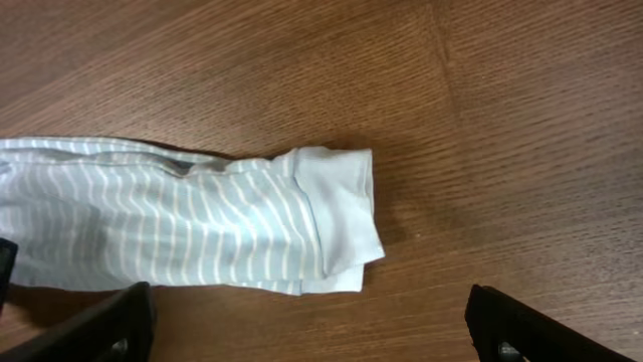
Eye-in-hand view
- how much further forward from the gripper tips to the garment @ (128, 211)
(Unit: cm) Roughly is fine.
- Roughly 11 cm.
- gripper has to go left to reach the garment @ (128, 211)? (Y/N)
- Y
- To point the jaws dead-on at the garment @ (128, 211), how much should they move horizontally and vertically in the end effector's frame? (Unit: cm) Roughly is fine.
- 13 cm left, 4 cm down.
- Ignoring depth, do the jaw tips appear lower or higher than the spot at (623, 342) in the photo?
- Higher.
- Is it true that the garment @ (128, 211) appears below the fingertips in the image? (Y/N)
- N.
